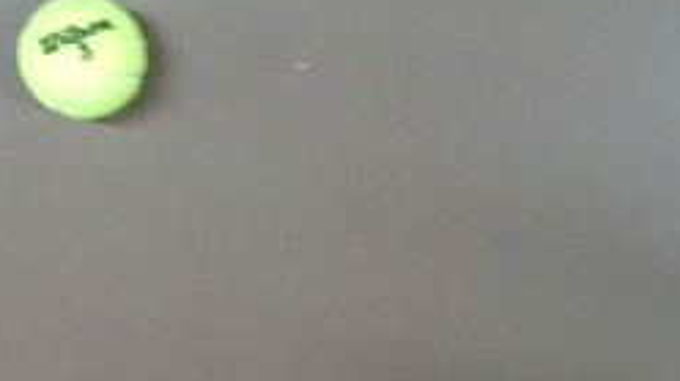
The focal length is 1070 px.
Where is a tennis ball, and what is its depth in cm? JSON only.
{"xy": [83, 45], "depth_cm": 56.4}
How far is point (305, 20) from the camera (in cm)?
61.4
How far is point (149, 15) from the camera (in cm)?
61.8
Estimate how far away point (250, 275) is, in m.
0.641
